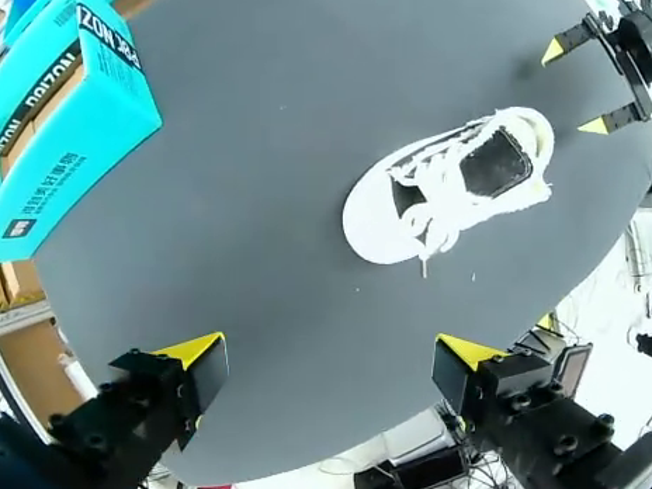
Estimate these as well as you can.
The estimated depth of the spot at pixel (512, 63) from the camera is 289mm.
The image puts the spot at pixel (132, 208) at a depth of 302mm.
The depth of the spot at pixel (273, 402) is 320mm.
